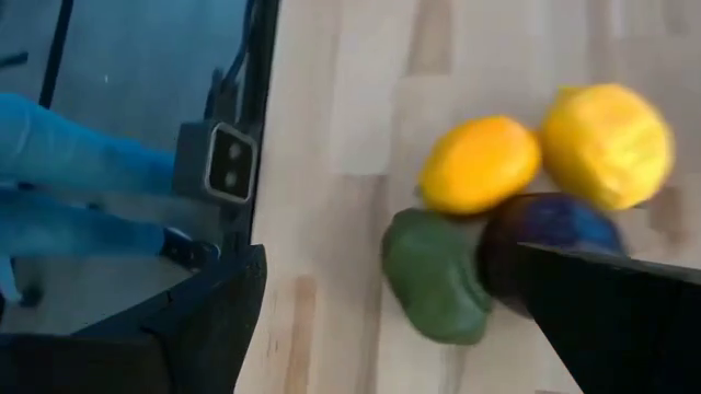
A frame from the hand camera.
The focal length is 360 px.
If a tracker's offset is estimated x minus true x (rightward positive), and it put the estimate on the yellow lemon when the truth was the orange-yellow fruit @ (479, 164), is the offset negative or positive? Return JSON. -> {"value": "positive"}
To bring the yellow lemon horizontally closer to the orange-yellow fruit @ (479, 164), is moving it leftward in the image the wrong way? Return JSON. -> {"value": "no"}
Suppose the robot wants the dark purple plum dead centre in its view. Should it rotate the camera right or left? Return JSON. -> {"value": "right"}
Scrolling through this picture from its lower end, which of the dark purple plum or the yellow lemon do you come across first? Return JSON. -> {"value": "the dark purple plum"}
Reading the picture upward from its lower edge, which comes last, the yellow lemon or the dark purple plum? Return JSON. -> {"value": "the yellow lemon"}
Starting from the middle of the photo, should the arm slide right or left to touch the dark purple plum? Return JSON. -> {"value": "right"}
